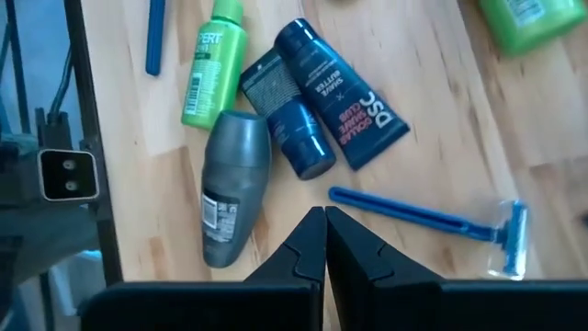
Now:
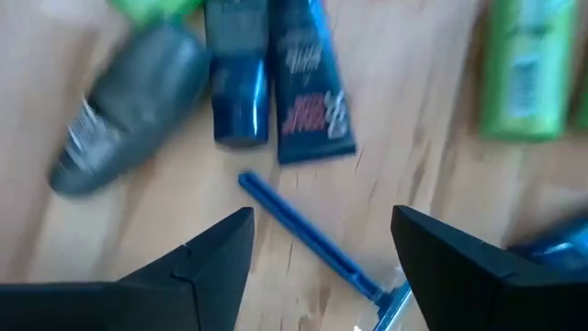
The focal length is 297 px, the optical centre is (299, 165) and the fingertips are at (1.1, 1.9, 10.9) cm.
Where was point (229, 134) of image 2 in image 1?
[306, 167]
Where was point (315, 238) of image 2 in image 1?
[414, 213]
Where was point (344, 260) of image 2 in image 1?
[449, 219]
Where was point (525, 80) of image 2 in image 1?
out of view
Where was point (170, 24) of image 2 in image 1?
[228, 114]
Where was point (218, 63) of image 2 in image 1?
[273, 122]
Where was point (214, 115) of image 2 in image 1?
[288, 159]
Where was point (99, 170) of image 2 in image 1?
[234, 237]
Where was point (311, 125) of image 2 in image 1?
[362, 127]
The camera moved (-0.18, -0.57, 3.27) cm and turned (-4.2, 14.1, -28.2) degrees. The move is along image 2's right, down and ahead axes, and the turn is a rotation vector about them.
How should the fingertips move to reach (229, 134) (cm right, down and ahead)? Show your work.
Same point in image 1: (306, 167)
Lens distortion: small
Without the rotation = (306, 167) rotated by (4.2, -14.1, 28.2) degrees = (238, 131)
Disparity in x = 238 - 229 = 9 px, too small to triangulate
Depth ≈ 14.6 cm
Right of the camera = (x - centre x) * depth / focal length = (229 - 299) * 14.6 / 297 = -3.4 cm
Down from the camera = (y - centre y) * depth / focal length = (134 - 165) * 14.6 / 297 = -1.5 cm
Offset = (right, down, depth) - fingertips = (-3.4, -1.5, 14.6) - (1.1, 1.9, 10.9) = (-4.5, -3.4, 3.7) cm
If I closed now, would that point be between the fingertips? no
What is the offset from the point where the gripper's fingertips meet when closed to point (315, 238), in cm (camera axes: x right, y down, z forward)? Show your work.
Same point in image 1: (414, 213)
Lens distortion: small
Without the rotation = (414, 213) rotated by (4.2, -14.1, 28.2) degrees = (309, 218)
Disparity in y = 218 - 238 = -20 px
Pixels from centre = 218 - 165 = 53 px
Depth = (focal length * move down - pixels from centre * move ahead) / disparity = (297 * (-0.57) - 53 * 3.27) / (-20) = (-169.29 - 173.31) / (-20) = -342.6 / (-20) = 17.1 cm
Right of the camera = (x - centre x) * depth / focal length = (315 - 299) * 17.1 / 297 = 0.9 cm
Down from the camera = (y - centre y) * depth / focal length = (238 - 165) * 17.1 / 297 = 4.2 cm
Offset = (right, down, depth) - fingertips = (0.9, 4.2, 17.1) - (1.1, 1.9, 10.9) = (-0.2, 2.3, 6.2) cm
If I closed now, would that point be between the fingertips? no
